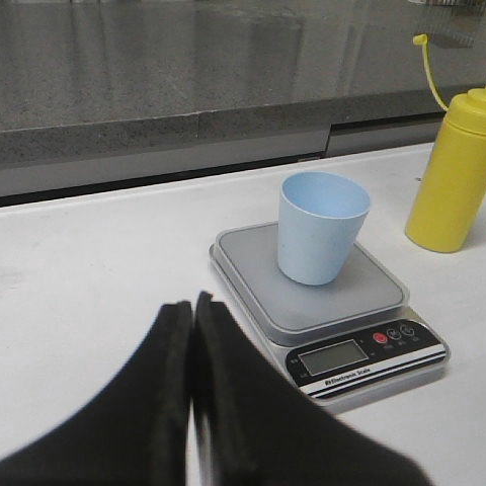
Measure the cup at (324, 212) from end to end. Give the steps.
Physical span ≈ 10.0 cm
Opposite edges: (319, 284), (327, 173)
Span in pixels = √((327 - 319)² + (284 - 173)²) = 111 px
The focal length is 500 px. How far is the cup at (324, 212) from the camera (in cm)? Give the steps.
Distance from the camera = focal length · physical span / span in pixels = 500 · 10.0 / 111 = 45.0 cm
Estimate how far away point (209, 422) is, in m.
0.09
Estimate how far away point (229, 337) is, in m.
0.10
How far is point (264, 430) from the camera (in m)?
0.07
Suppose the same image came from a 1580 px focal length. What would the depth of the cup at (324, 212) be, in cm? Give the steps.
Distance from the camera = focal length · physical span / span in pixels = 1580 · 10.0 / 111 = 142.3 cm
